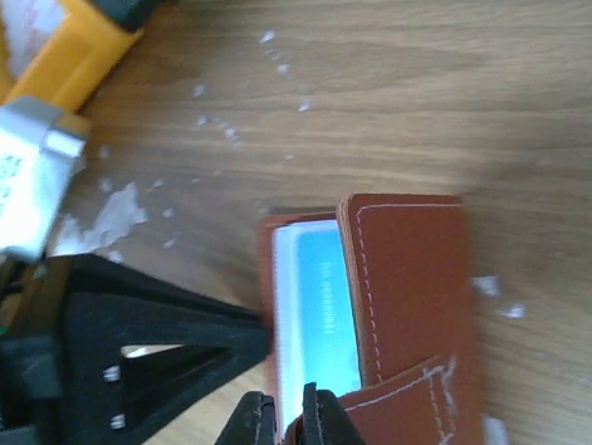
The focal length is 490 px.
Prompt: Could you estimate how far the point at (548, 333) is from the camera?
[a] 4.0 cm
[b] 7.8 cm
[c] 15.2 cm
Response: c

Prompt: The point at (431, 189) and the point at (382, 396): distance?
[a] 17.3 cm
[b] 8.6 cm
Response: b

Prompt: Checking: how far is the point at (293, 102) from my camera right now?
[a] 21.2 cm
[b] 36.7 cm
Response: a

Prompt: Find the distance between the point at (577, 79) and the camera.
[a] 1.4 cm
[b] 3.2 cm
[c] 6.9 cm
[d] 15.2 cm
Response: d

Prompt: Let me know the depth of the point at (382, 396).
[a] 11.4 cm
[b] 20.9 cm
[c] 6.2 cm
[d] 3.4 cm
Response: a

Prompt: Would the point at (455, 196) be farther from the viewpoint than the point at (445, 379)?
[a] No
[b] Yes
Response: b

